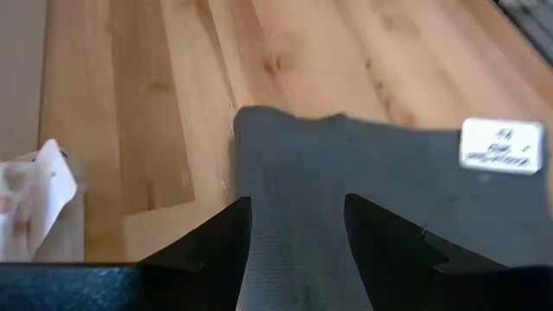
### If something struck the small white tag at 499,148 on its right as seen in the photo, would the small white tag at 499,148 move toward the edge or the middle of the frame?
the middle

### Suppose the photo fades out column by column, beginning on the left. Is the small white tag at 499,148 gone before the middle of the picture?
no

